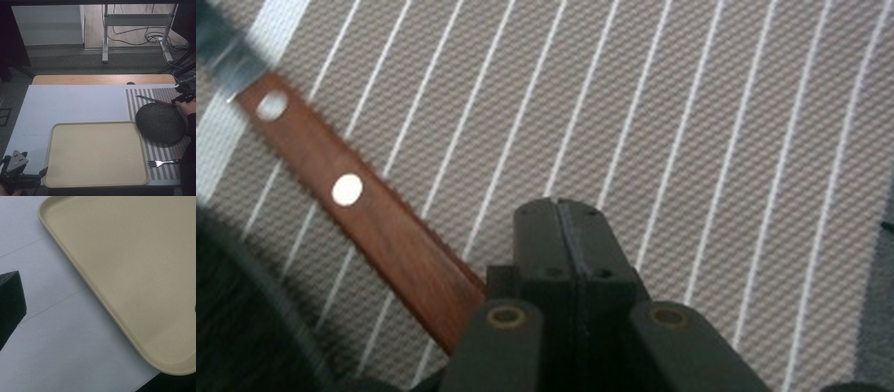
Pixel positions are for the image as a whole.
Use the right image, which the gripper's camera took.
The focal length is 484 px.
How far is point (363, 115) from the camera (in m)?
0.119
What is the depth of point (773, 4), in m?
0.124
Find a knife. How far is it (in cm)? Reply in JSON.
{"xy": [363, 219], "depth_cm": 9.1}
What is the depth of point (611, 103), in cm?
11.9
